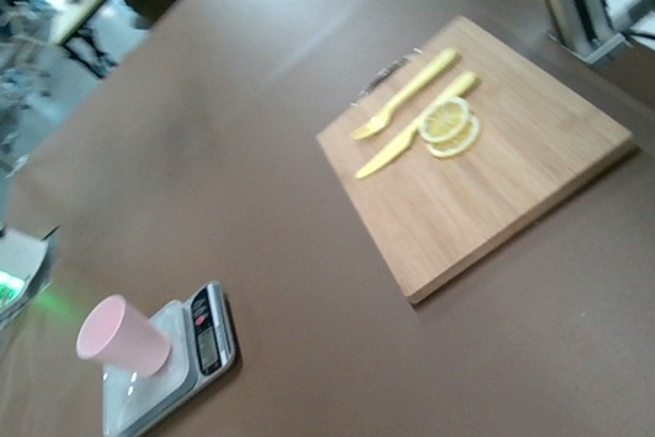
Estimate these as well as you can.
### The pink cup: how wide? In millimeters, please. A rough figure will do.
66 mm, roughly.

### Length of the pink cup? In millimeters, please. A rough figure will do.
It comes to about 102 mm.

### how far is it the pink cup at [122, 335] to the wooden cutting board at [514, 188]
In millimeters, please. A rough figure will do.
My estimate is 432 mm.

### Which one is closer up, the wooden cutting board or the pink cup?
The wooden cutting board is closer.

